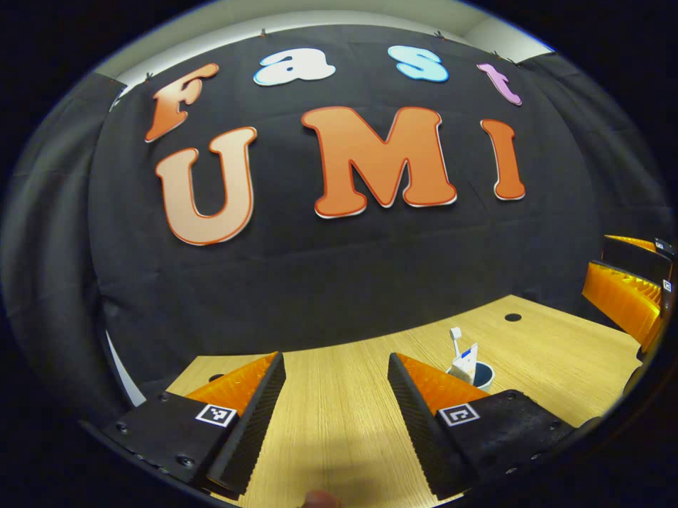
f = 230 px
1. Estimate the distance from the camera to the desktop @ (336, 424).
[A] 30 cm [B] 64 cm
A
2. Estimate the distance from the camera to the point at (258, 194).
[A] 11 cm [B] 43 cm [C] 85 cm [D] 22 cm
B
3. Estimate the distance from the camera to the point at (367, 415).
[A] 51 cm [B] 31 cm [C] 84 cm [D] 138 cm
B
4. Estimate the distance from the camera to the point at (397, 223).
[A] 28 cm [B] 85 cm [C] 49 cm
C
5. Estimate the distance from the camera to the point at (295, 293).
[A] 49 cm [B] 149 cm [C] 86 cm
A
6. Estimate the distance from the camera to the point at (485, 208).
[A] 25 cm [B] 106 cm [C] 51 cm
C
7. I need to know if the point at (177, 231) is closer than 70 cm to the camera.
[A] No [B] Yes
B
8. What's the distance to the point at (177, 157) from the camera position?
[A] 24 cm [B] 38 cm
B
